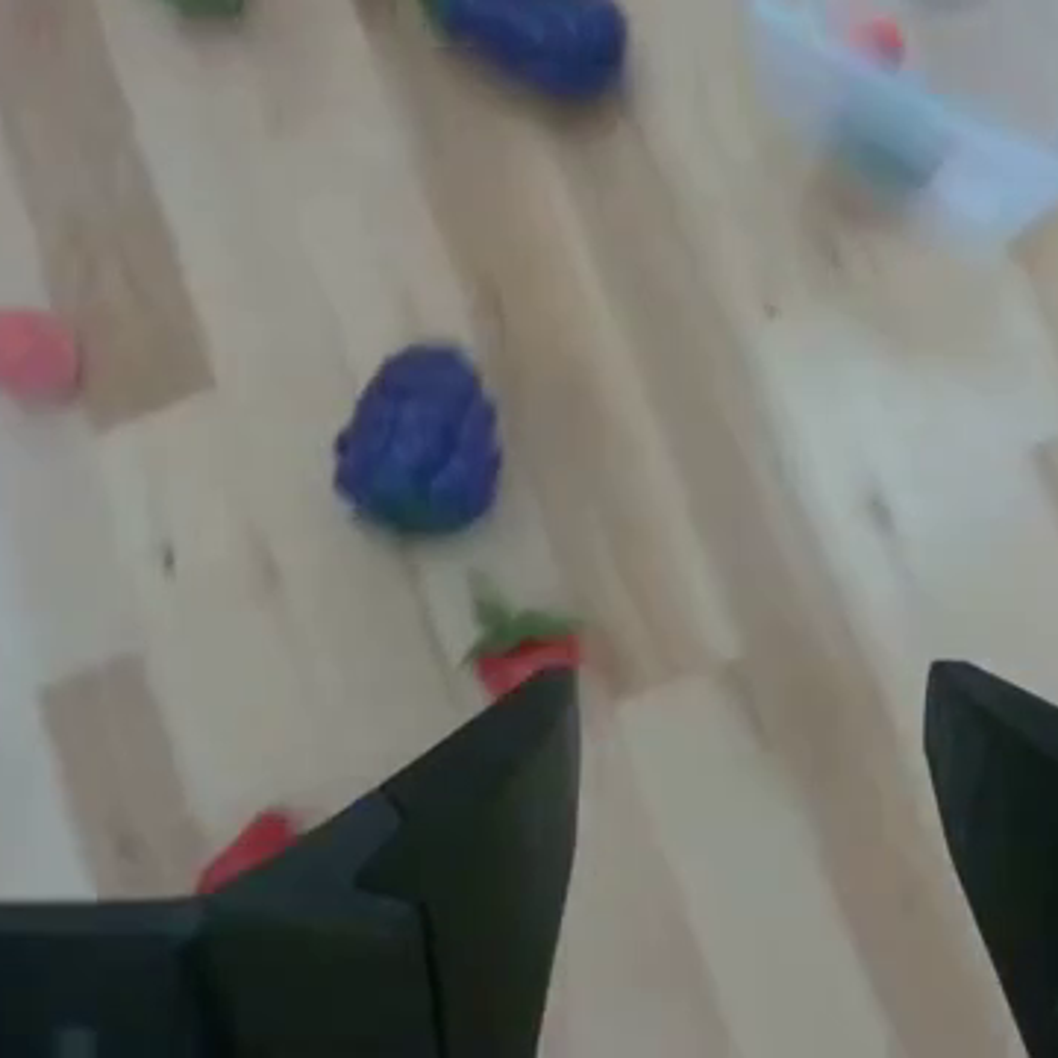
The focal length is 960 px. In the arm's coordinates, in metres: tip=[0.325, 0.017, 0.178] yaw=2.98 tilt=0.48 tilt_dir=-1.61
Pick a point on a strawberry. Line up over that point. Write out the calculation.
Strawberry: at (527, 645)
Spot straight below the gripper: (736, 664)
Gap right in the image: about -0.062 m
Gap up in the image: about 0.006 m
Image right, in the arm's axes = (cos(yaw), sin(yaw)) = (cos(2.98), sin(2.98)) = (-0.987, 0.161)
Image up, in the arm's axes = (-sin(yaw), cos(yaw)) = (-0.161, -0.987)
Move = gap right * image right + gap up * image up = -0.062 * (-0.987, 0.161) + 0.006 * (-0.161, -0.987) = (0.060, -0.016) m
Target = tip + move = (0.325, 0.017) + (0.060, -0.016) = (0.385, 0.001) m
Distance to move = sqrt(0.060^2 + (-0.016)^2) = 0.062 m
Already lined up (within 0.02 m)? 0.062 >= 0.02, so no
